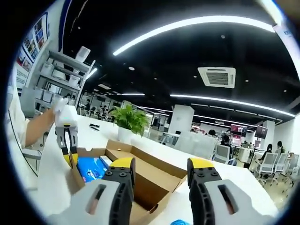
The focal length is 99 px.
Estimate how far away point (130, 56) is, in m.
2.53
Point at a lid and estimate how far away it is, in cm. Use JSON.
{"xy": [149, 163], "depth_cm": 39.5}
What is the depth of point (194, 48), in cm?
169.9
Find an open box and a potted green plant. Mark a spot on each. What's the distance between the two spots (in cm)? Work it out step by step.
Open box: pixel (150, 180), depth ~ 21.3 cm
Potted green plant: pixel (131, 119), depth ~ 81.5 cm
Offset in the image plane ~ 23.6 cm
Depth offset = 81.5 - 21.3 = 60.2 cm
Straight-line distance = sqrt(offset in the image plane**2 + depth offset**2) = sqrt(23.6**2 + 60.2**2) = 64.7 cm
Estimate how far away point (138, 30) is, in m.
1.55
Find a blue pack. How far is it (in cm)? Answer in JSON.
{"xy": [91, 168], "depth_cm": 20.7}
